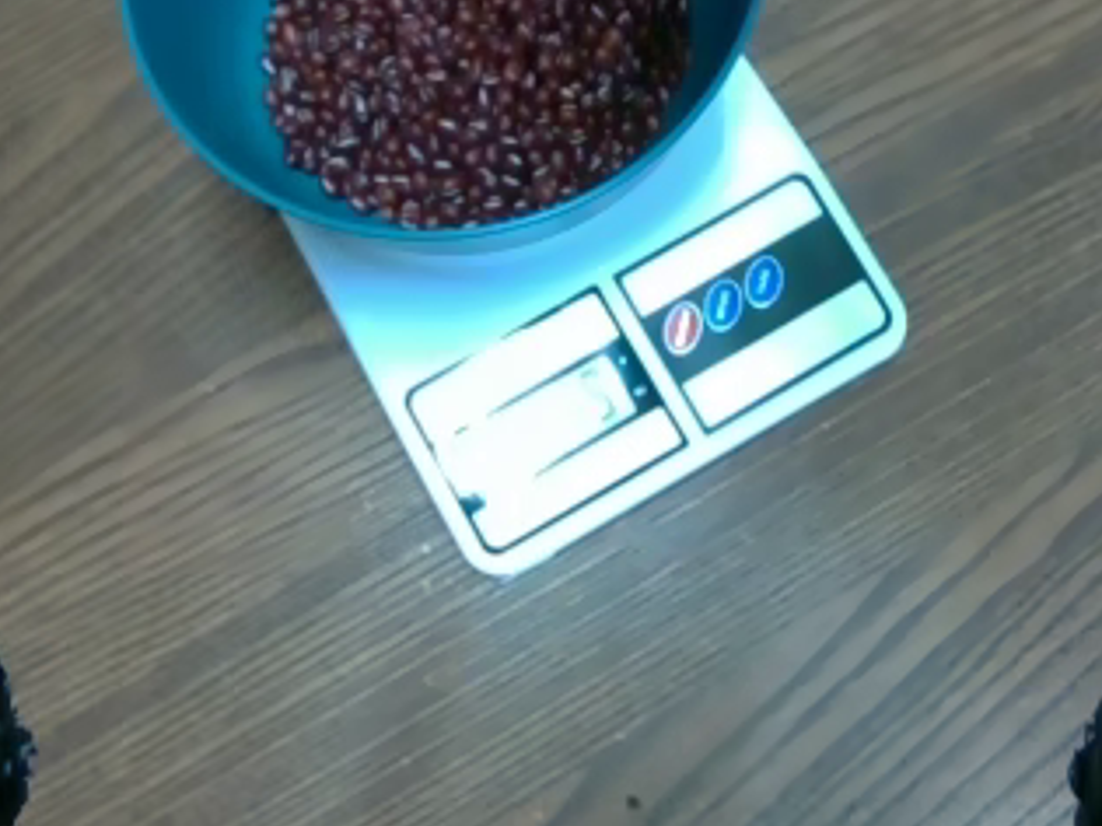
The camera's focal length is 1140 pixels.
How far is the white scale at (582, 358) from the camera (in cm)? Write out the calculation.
Physical size ≈ 15.1 cm
Opposite edges: (387, 407), (821, 173)
Size in the image = √((821 − 387)² + (407 − 173)²) = 493 px
Distance from the camera = focal length × physical size / size in the image = 1140 × 15.1 / 493 = 34.9 cm
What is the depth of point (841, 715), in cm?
33.0
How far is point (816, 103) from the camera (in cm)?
38.0
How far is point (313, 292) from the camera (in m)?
0.372
